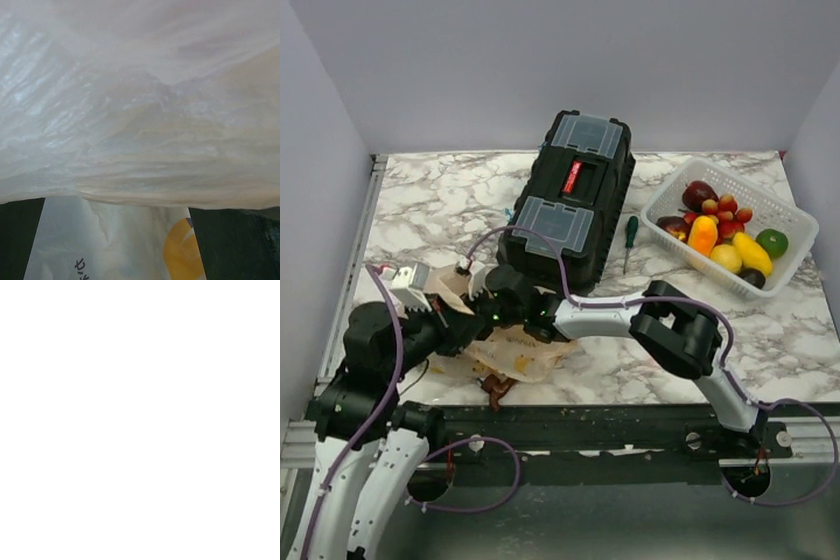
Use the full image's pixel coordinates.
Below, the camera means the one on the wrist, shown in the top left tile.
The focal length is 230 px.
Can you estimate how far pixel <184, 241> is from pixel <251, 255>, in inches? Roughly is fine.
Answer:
5 inches
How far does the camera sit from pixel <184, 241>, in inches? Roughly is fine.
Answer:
8 inches
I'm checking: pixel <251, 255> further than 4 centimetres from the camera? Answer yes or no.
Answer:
yes
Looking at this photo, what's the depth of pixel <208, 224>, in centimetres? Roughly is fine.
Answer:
11 centimetres
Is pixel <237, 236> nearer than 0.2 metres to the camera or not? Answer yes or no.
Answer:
yes
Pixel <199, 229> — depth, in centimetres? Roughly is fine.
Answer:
12 centimetres
